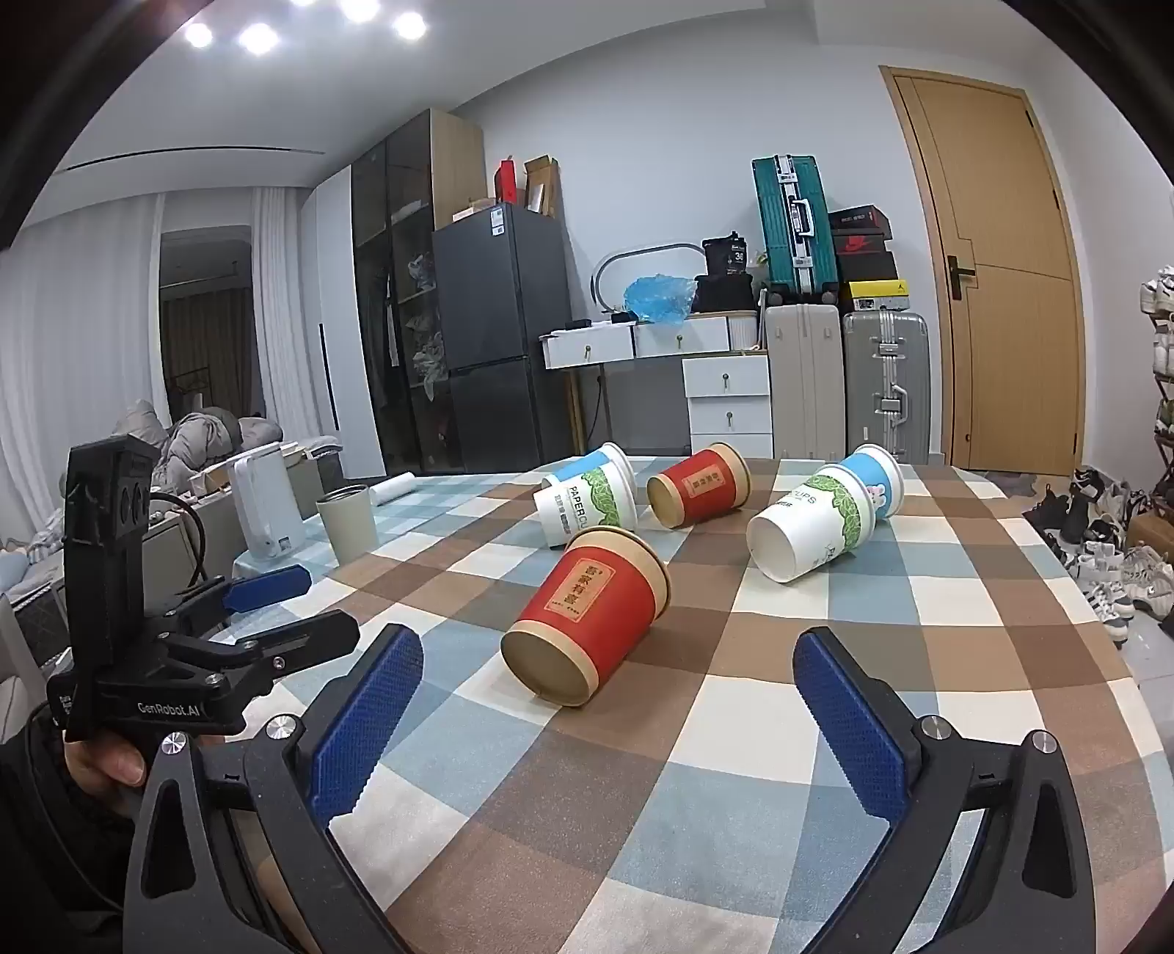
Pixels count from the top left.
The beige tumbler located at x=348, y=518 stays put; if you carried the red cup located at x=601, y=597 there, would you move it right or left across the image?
left

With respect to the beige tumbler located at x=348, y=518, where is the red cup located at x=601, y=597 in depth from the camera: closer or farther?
closer

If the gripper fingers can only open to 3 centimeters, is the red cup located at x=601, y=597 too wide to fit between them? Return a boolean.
true

